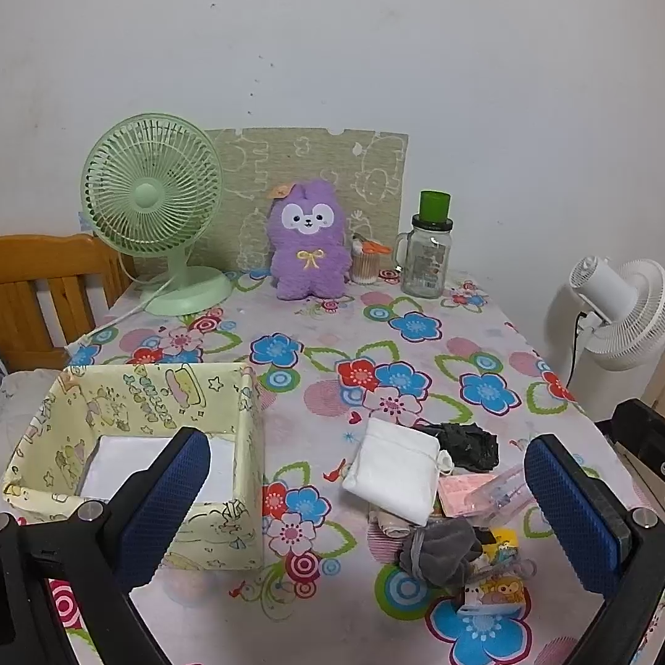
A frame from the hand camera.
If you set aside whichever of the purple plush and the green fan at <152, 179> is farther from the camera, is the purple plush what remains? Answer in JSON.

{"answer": "no"}

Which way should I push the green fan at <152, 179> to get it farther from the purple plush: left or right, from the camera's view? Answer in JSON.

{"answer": "left"}

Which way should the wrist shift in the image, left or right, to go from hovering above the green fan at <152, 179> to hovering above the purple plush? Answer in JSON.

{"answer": "right"}

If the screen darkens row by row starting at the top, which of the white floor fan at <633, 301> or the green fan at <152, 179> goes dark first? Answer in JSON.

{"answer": "the green fan"}

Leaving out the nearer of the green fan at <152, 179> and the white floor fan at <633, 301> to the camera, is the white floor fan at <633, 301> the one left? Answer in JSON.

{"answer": "yes"}

